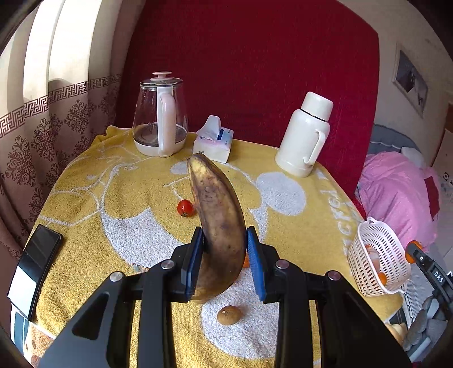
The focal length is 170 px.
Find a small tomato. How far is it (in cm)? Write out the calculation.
Location: (184, 207)
Endpoints: (181, 200), (189, 217)
Size in pixels = sqrt((189 - 181)^2 + (217 - 200)^2) = 19 px
Physical size ≈ 3.1 cm
Depth = focal length * physical size / size in pixels = 170 * 3.1 / 19 = 27.7 cm
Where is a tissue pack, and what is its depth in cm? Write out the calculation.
Location: (214, 140)
Endpoints: (196, 132), (231, 143)
Size in pixels = sqrt((231 - 196)^2 + (143 - 132)^2) = 37 px
Physical size ≈ 9.6 cm
Depth = focal length * physical size / size in pixels = 170 * 9.6 / 37 = 44.1 cm
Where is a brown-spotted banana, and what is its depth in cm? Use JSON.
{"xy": [217, 226], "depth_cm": 11.3}
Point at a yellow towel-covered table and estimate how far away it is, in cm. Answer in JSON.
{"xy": [113, 204], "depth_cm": 26.6}
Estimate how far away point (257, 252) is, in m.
0.091
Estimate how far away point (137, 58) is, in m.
0.727
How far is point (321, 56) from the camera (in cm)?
74.2
